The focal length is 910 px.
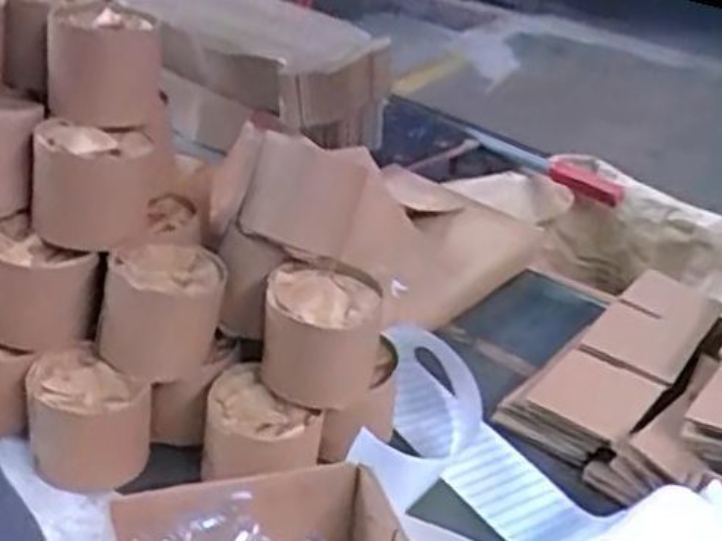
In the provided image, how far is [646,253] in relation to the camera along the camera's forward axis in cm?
145.9

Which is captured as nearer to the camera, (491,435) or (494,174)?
(491,435)

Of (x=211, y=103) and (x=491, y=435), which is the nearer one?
(x=491, y=435)

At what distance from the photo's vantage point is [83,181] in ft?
2.336

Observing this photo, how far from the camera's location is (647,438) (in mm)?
757

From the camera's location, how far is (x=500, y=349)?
923 mm

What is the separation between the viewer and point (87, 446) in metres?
0.721

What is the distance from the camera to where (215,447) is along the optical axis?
0.700 metres

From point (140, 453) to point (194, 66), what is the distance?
25.97 inches

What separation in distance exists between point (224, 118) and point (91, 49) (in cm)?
46.9

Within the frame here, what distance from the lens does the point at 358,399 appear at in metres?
0.712

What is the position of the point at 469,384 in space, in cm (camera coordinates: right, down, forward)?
(10.2, 10.7, 85.3)

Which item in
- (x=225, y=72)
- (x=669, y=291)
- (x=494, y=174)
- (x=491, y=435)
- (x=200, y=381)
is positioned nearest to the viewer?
(x=200, y=381)

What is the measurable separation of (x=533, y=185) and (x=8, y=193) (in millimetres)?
927

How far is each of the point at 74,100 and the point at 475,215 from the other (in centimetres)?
49.6

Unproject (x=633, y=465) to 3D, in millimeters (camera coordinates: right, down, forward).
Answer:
(224, 160, 747)

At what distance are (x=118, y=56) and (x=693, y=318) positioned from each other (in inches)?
24.37

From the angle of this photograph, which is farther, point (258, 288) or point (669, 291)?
point (669, 291)

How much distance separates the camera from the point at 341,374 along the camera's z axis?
0.694 m

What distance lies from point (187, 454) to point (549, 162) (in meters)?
0.849

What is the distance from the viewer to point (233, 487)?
625mm

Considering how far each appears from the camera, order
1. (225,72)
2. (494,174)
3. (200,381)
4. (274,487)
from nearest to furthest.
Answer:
(274,487)
(200,381)
(225,72)
(494,174)

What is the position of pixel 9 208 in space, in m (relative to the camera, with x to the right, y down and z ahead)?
(-0.284, -0.050, 0.733)
